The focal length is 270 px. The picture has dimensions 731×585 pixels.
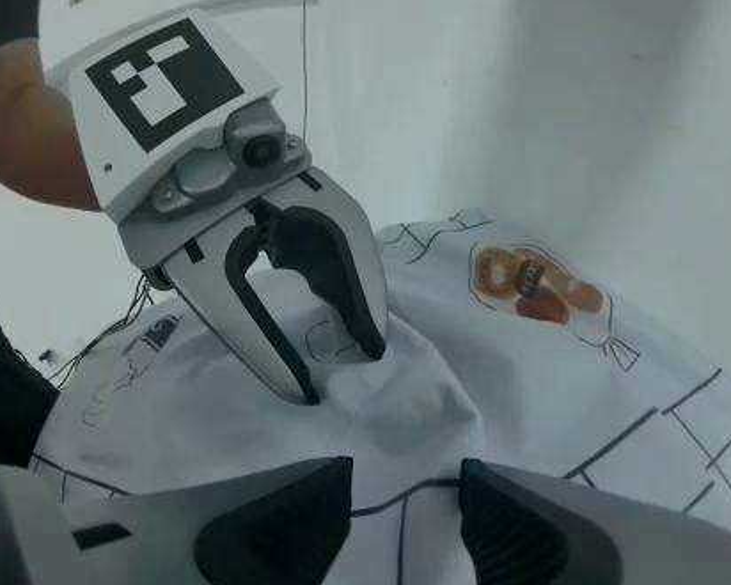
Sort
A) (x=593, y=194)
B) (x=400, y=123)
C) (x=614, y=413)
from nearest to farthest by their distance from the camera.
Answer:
(x=614, y=413) → (x=593, y=194) → (x=400, y=123)

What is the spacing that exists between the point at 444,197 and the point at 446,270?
23.7 cm

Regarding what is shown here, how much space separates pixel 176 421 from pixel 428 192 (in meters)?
0.525

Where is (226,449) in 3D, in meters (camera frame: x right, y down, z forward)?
(-0.088, 0.092, 0.141)

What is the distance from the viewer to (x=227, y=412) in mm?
162

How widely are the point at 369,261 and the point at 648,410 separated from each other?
0.185 m

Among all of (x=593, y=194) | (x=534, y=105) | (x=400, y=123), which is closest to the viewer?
(x=593, y=194)

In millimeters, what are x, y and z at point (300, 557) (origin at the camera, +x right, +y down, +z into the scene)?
(-23, 77, 57)

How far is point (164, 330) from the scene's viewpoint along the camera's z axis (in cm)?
25.4

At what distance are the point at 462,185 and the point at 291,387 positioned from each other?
0.412 metres

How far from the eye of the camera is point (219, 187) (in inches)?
4.76

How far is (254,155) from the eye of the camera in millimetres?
122

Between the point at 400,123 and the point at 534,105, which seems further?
the point at 400,123

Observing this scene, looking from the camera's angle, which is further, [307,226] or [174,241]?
[307,226]

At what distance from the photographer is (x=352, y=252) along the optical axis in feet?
0.483

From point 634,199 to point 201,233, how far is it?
0.322 metres

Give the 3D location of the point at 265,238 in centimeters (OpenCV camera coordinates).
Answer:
(-5.8, -3.2, 15.6)

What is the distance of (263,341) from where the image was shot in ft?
0.400

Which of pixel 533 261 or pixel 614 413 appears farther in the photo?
pixel 533 261

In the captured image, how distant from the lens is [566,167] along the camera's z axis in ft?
0.750

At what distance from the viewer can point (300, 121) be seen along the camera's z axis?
0.904 m

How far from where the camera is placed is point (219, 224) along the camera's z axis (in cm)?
12.9

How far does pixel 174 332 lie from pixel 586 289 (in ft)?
1.281
